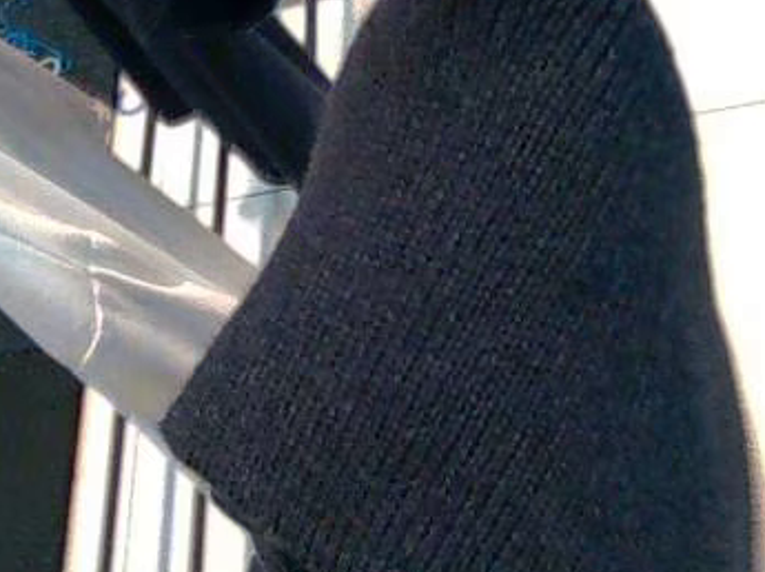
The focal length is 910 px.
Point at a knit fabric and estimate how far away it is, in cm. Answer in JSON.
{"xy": [462, 402], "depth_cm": 6.7}
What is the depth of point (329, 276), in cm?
7.3
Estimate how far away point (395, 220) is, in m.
0.07
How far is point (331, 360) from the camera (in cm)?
7.0
